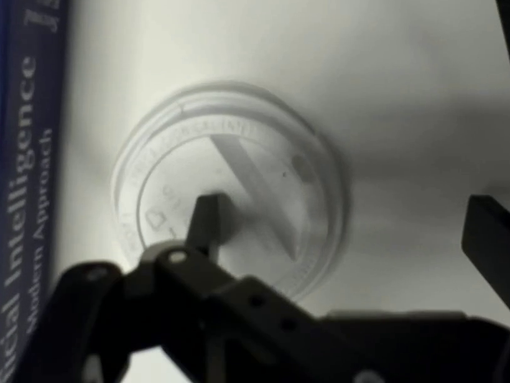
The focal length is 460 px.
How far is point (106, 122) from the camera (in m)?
0.17
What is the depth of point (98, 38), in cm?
16.9
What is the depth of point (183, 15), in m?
0.17
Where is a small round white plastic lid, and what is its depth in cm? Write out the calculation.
Position in the image: (221, 142)
Opposite edges: (119, 158), (344, 208)
Size in pixels = √((344 - 119)² + (208 - 158)²) = 230 px
True size ≈ 8.9 cm
Depth = focal length × true size / size in pixels = 460 × 8.9 / 230 = 17.8 cm
